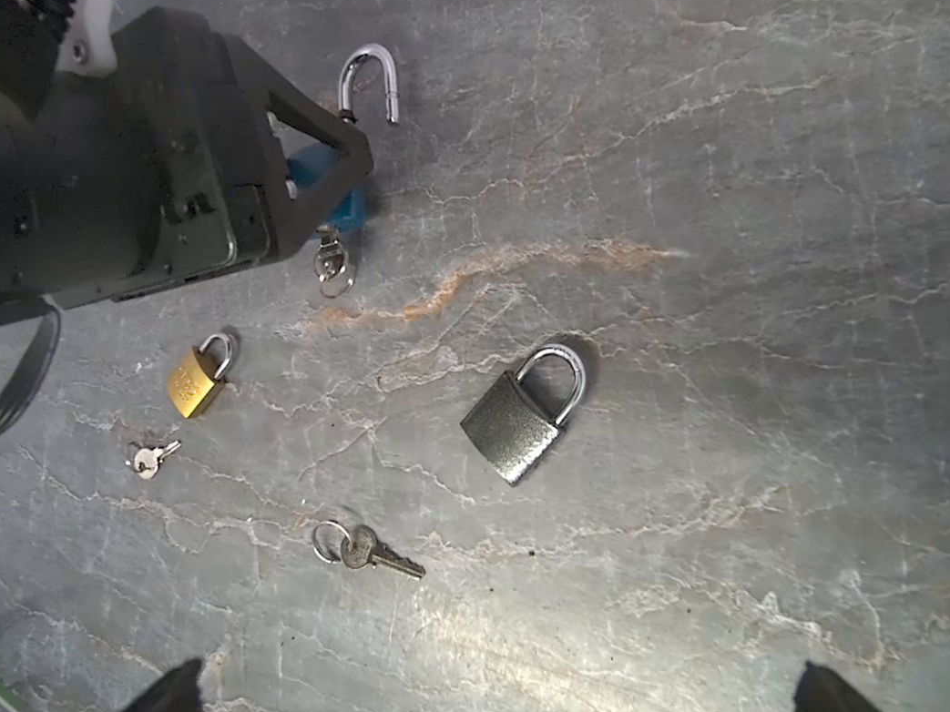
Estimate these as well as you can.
Operator: Suppose the grey padlock at (x=508, y=423) is rotated so it points at the small silver key at (x=150, y=457). Does it then point left or right in the camera's view?
A. right B. left
Robot: B
Operator: Would a hand coming straight in from the left edge of the frame pass the small silver key at (x=150, y=457)'s horizontal position before reaching the grey padlock at (x=508, y=423)'s?
A. no B. yes
Robot: B
